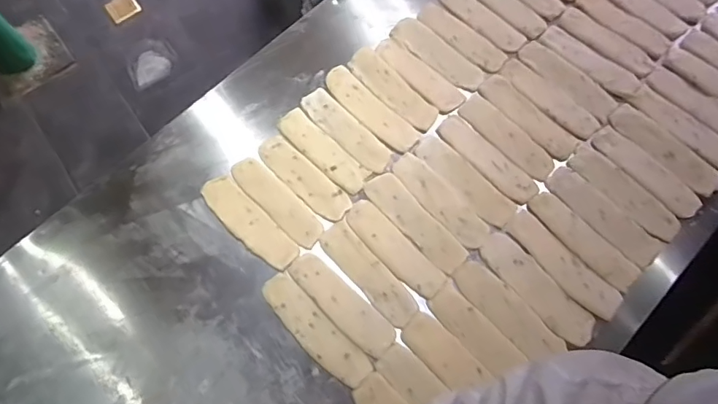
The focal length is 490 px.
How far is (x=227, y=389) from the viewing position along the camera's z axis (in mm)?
730

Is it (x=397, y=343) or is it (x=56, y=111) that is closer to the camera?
(x=397, y=343)

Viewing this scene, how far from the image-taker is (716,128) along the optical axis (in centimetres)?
85.0

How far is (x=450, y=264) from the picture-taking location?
783mm

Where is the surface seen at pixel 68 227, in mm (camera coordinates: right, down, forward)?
(-482, 43, 818)

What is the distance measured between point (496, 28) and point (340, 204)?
467 mm

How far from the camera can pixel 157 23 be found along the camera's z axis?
2.003m

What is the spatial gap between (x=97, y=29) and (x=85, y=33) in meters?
0.048

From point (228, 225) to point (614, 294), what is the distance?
615mm

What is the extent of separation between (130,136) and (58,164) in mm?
263

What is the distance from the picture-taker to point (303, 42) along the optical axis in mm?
948

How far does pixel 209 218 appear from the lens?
820 mm

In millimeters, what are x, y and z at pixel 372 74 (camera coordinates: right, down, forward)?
(25, -236, 916)

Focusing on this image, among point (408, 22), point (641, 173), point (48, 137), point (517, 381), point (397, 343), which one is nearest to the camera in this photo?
point (517, 381)

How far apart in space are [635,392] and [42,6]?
7.941 ft

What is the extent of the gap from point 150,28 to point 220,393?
1721 mm

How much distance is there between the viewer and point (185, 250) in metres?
0.803

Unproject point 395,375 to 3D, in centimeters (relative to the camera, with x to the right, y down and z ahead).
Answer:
(5.3, 25.4, 72.2)

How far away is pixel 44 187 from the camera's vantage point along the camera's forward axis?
5.619 ft

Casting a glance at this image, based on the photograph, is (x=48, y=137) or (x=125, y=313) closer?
(x=125, y=313)

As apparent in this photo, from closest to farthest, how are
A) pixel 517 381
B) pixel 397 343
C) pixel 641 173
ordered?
pixel 517 381
pixel 397 343
pixel 641 173

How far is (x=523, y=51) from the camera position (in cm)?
92.8
